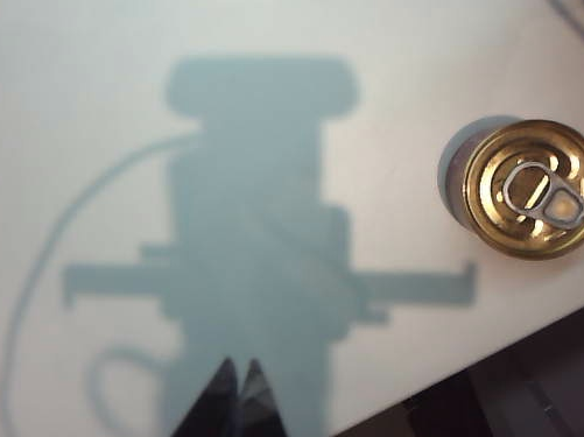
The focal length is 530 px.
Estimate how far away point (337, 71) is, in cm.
24.6
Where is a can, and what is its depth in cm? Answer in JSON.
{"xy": [527, 183], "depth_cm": 20.8}
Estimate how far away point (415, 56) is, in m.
0.242
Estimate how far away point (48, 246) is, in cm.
26.2
